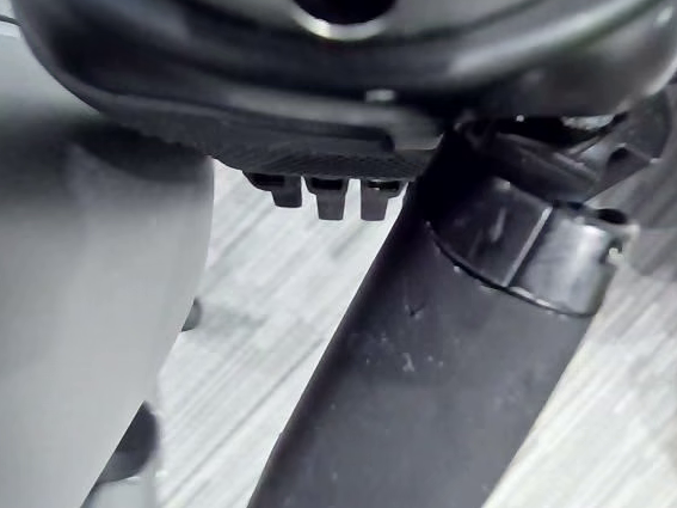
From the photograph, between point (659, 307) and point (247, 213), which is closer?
point (247, 213)

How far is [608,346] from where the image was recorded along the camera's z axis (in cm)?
101.1

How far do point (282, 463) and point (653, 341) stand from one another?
1.450 m

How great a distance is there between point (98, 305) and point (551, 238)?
127mm

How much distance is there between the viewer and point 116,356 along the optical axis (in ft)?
0.423

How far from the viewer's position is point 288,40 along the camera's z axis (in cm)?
4.4

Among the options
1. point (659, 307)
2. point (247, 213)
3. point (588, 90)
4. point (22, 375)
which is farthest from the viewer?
point (659, 307)

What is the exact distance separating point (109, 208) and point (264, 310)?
61.0 centimetres

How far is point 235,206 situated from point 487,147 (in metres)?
0.625

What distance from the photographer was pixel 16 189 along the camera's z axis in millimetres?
93

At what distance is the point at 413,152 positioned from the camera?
0.203 feet

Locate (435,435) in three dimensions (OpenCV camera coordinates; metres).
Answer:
(0.016, 0.031, 0.057)

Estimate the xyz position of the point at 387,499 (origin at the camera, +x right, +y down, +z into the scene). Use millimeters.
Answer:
(8, 42, 58)

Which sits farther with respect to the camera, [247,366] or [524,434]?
[247,366]

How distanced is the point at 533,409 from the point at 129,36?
80 millimetres

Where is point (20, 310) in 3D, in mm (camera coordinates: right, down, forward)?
(-79, 14, 94)

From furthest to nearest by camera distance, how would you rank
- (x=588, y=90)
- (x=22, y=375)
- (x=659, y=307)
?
(x=659, y=307) → (x=22, y=375) → (x=588, y=90)

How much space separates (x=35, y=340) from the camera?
9.9 centimetres

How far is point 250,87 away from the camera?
0.161 ft

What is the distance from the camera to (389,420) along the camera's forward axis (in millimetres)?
58

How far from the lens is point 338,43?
0.043m

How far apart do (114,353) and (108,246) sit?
0.125 ft

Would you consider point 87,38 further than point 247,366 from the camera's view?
No
